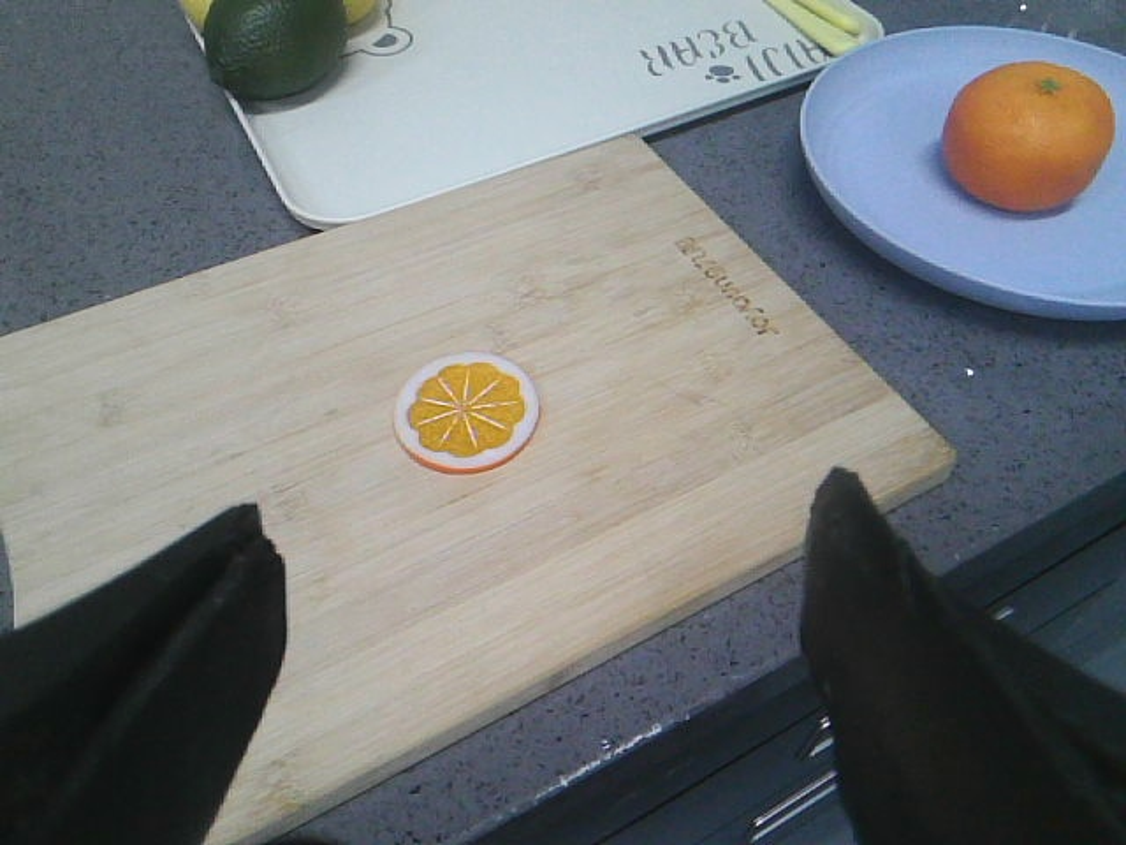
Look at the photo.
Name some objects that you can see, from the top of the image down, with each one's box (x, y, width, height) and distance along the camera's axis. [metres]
1. white tray: [230, 0, 599, 229]; 0.511 m
2. green avocado: [202, 0, 145, 100]; 0.468 m
3. light blue plate: [801, 26, 325, 294]; 0.474 m
4. orange fruit: [941, 62, 174, 149]; 0.397 m
5. wooden cutting board: [0, 139, 954, 704]; 0.345 m
6. orange slice: [394, 352, 144, 122]; 0.339 m

